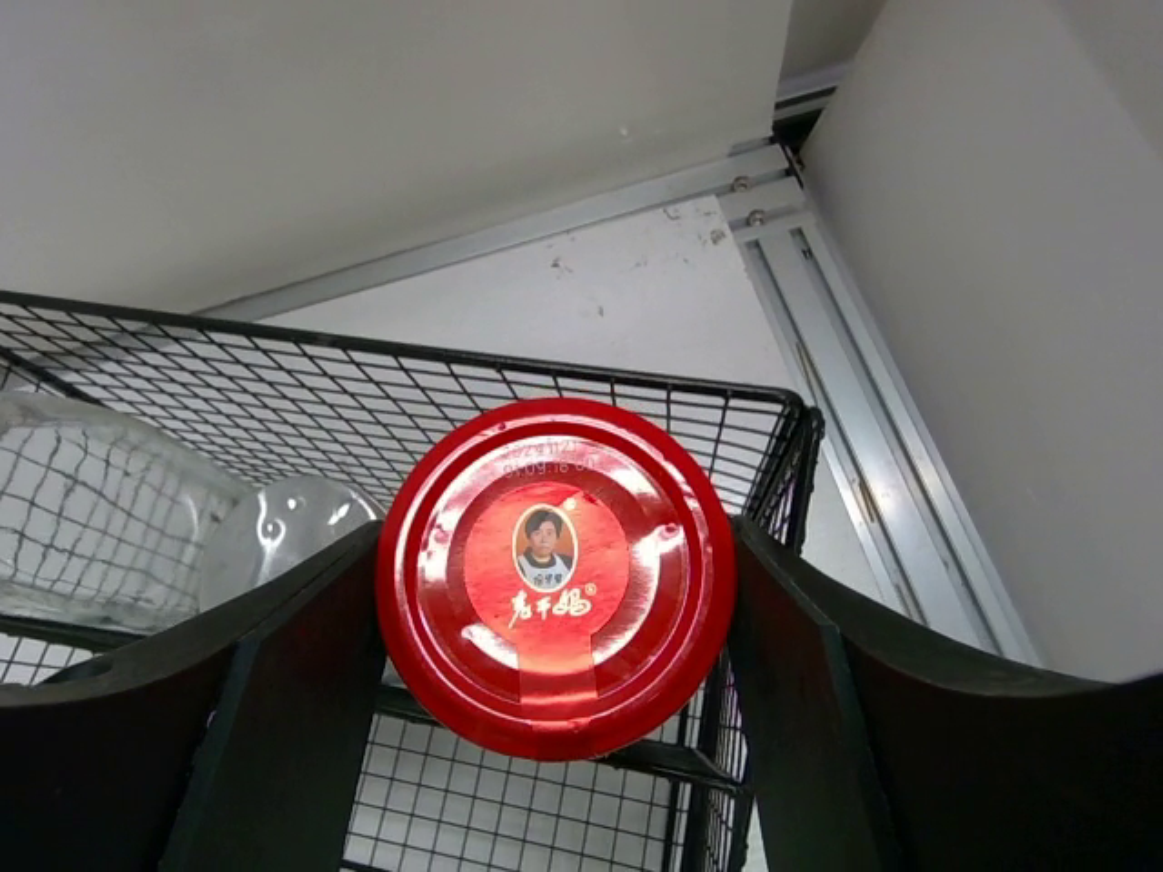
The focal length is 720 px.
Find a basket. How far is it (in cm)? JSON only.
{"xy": [442, 794], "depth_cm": 34.9}
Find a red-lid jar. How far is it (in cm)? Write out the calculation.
Location: (555, 580)
Endpoints: (556, 398), (556, 758)
Span in pixels = 758 - 398 = 360 px
Real span ≈ 5.8 cm
Depth = focal length · real span / span in pixels = 720 · 5.8 / 360 = 11.6 cm
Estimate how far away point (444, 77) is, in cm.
38.2
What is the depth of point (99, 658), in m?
0.081
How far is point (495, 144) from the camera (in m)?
0.433
